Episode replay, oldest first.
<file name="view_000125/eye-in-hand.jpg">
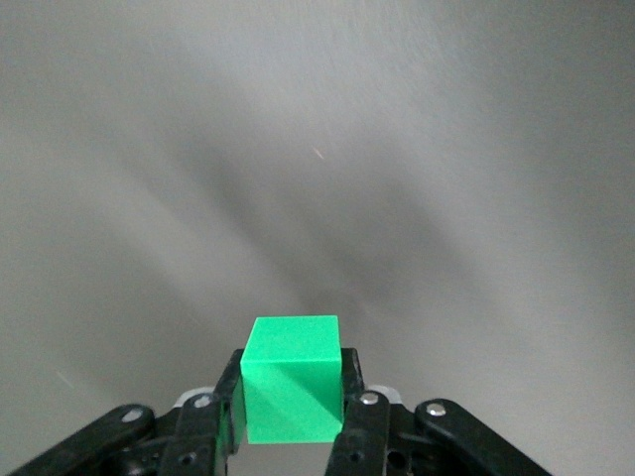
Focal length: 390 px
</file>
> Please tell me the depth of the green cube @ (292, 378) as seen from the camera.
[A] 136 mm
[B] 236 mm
[A] 136 mm
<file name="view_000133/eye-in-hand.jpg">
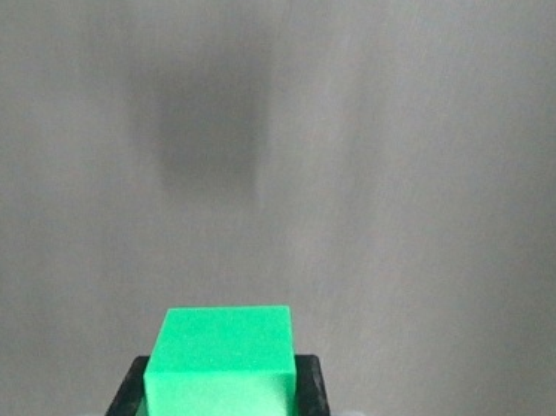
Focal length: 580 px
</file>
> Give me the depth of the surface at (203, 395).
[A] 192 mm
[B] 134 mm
[B] 134 mm
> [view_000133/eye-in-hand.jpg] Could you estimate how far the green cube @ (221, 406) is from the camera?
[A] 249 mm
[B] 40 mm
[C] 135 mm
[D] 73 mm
[C] 135 mm
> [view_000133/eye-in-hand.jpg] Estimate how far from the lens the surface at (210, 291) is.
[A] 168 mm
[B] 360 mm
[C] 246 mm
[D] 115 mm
[C] 246 mm
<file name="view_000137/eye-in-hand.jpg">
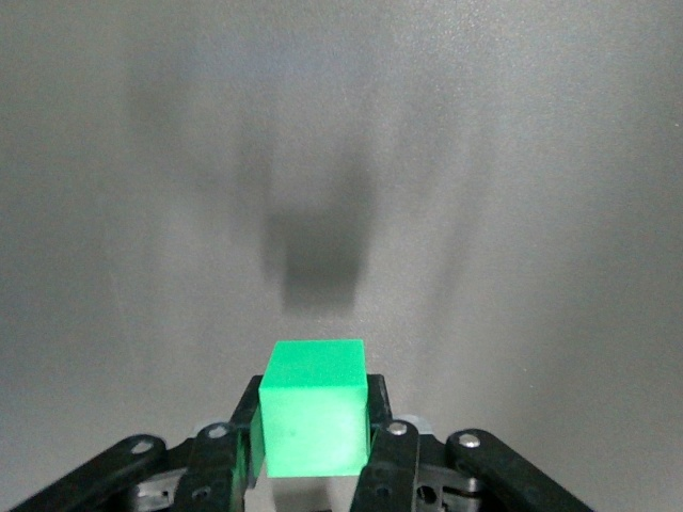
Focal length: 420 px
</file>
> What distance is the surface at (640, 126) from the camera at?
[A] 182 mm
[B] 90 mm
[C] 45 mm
[A] 182 mm
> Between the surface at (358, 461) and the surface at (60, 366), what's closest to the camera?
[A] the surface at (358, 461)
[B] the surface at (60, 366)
[A] the surface at (358, 461)
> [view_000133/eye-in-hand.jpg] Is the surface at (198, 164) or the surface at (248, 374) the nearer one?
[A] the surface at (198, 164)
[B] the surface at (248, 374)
[B] the surface at (248, 374)
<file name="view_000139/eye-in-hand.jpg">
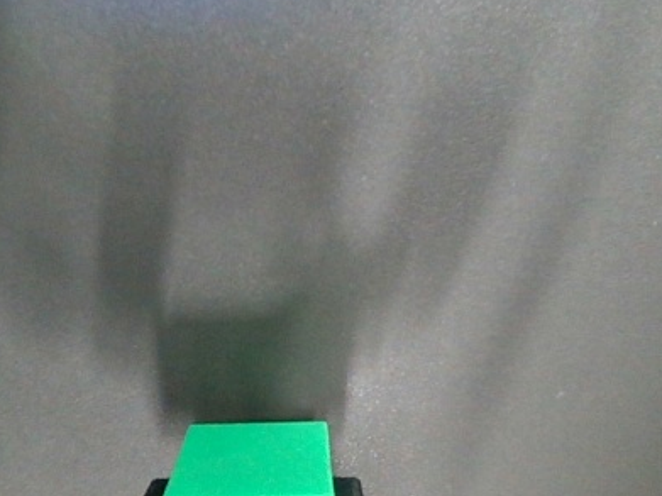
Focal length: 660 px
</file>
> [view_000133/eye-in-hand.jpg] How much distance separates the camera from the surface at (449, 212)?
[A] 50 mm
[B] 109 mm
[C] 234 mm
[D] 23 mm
[C] 234 mm
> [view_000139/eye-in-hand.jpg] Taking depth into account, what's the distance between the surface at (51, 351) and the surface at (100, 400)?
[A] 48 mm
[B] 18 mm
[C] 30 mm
[B] 18 mm
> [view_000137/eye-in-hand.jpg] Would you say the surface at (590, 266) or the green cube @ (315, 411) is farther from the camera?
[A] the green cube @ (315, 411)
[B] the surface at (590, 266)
[B] the surface at (590, 266)
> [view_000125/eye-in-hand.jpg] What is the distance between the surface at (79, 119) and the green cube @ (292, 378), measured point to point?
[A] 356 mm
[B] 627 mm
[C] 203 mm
[C] 203 mm
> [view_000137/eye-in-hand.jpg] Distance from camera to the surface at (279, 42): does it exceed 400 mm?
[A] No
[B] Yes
[A] No
